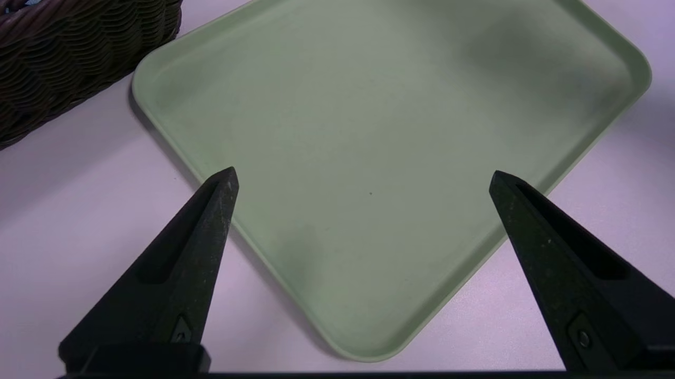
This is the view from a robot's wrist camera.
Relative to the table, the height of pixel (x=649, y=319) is 7 inches.
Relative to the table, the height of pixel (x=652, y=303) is 7 inches.
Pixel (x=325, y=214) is 0 inches above the table.
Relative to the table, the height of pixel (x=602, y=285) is 7 inches.
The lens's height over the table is 9 inches.
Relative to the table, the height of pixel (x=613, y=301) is 7 inches.
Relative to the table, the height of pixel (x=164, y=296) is 6 inches.
